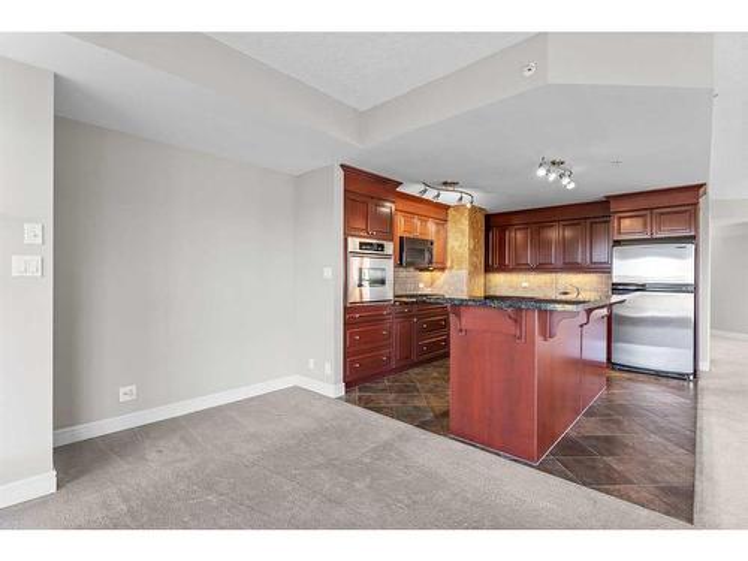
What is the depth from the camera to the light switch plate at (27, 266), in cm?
212.8
